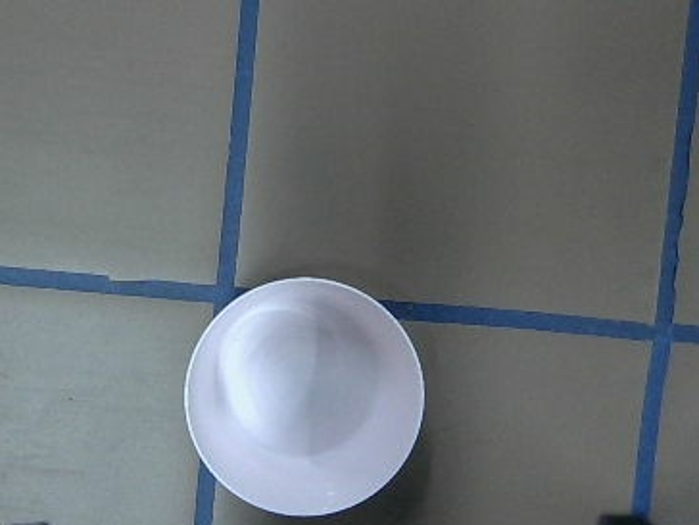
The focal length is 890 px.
Prompt: Distance, the spot at pixel (344, 131) to the spot at pixel (540, 208), in inches? Round it.
Response: 5

Prompt: Distance, the spot at pixel (214, 100) to the spot at pixel (352, 372), in inches? Round it.
Response: 7

Prompt: Distance, the spot at pixel (630, 214) to the spot at pixel (690, 381), in inches? Round it.
Response: 4

Prompt: Give me the range from the camera to the spot at pixel (352, 372). [inches] Round it.
Response: 19

Prompt: How far off is the spot at pixel (690, 381) from whoever took this picture, in inches? Round it.
Response: 20

Prompt: The spot at pixel (630, 214) — depth, in inches? Round it.
Response: 20

Prompt: How far back from the lens is the spot at pixel (214, 100), in inches? Round it.
Response: 19

Prompt: How far is the spot at pixel (77, 297) from where the picture was taken, in inches? Round it.
Response: 19

